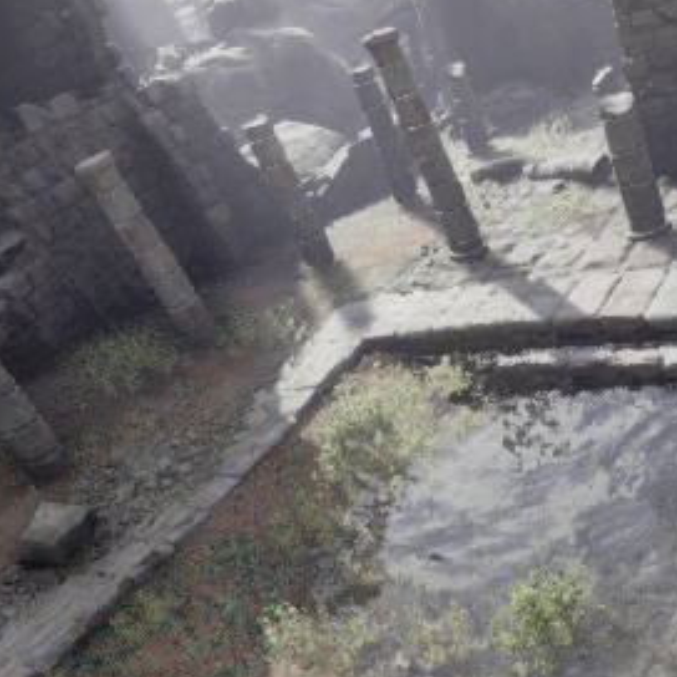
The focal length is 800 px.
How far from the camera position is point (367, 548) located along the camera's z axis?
29.0 ft

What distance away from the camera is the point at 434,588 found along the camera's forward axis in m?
7.80

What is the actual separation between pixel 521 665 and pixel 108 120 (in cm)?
1376

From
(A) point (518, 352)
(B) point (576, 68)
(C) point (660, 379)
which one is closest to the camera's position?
(C) point (660, 379)

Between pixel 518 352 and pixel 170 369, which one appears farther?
pixel 170 369

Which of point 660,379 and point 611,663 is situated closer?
point 611,663

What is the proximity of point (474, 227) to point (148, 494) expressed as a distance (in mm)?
7266

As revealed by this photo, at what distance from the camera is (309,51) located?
29.9 meters

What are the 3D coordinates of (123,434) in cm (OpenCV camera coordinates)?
(-313, 153, 1285)

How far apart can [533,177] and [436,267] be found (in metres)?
4.03

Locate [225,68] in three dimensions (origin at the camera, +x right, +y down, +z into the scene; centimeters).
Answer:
(-346, -898, 2995)

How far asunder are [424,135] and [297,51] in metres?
17.3

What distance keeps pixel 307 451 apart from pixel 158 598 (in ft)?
8.74

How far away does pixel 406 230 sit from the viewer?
1744 cm

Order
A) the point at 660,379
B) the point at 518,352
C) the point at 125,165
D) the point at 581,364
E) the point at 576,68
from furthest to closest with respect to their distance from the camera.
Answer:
the point at 576,68 > the point at 125,165 > the point at 518,352 > the point at 581,364 > the point at 660,379

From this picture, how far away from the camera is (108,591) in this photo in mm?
9616

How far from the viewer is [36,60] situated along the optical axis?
59.7 ft

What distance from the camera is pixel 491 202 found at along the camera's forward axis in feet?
56.5

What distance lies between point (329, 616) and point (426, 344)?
5135 mm

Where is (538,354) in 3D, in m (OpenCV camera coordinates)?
(2.88, 0.24, 11.06)

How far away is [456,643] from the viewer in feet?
22.9

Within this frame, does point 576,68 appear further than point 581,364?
Yes

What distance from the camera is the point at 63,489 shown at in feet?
39.3
